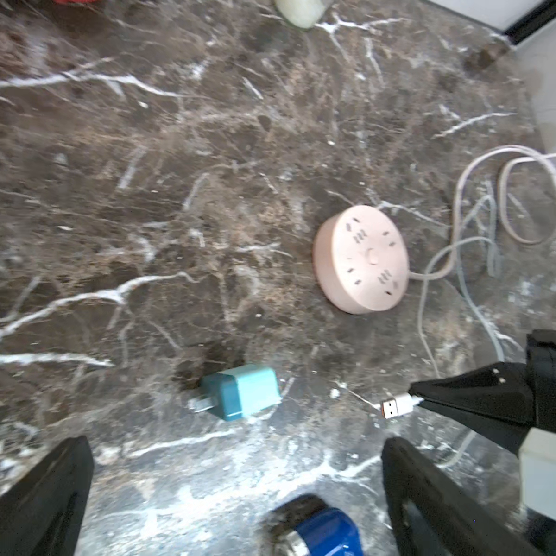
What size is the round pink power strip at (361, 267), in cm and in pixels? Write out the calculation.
Actual size ~ 9.8 cm
Opposite edges: (352, 206), (368, 312)
Size in pixels = sqrt((368 - 352)**2 + (312 - 206)**2) = 107 px
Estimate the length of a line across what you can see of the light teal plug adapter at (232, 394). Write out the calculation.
Actual size ~ 6.5 cm
Opposite edges: (189, 405), (277, 383)
Size in pixels = sqrt((277 - 189)**2 + (405 - 383)**2) = 91 px
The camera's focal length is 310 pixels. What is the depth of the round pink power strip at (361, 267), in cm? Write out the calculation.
Distance from the camera = focal length * actual size / size in pixels = 310 * 9.8 / 107 = 28.4 cm
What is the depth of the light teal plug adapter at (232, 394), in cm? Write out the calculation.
Distance from the camera = focal length * actual size / size in pixels = 310 * 6.5 / 91 = 22.1 cm
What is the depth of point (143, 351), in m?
0.234
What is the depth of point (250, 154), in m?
0.306
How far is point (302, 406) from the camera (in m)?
0.282
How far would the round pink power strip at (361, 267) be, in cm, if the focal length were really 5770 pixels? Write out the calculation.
Distance from the camera = focal length * actual size / size in pixels = 5770 * 9.8 / 107 = 528.5 cm
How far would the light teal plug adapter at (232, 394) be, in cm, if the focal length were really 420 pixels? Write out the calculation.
Distance from the camera = focal length * actual size / size in pixels = 420 * 6.5 / 91 = 30.0 cm
